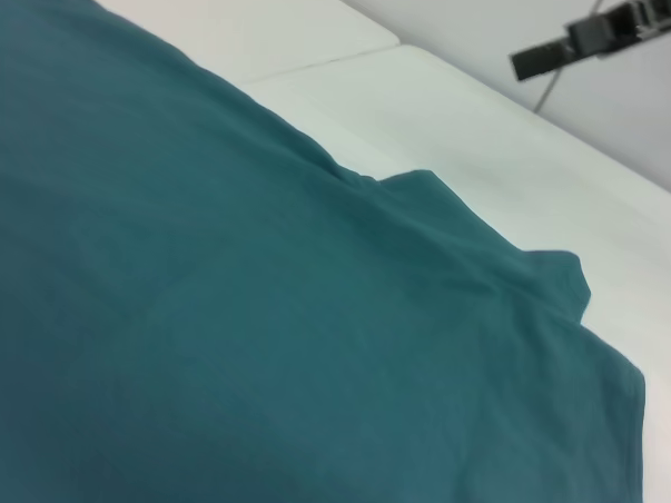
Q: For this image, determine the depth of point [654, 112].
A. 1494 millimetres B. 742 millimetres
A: B
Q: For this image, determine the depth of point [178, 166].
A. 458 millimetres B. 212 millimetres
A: A
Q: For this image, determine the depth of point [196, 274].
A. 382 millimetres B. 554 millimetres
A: A
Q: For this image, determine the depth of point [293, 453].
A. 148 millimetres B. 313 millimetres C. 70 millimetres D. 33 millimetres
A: B
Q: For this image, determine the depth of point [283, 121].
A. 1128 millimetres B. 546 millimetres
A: B
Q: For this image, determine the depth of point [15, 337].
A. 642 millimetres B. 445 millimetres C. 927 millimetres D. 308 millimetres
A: D
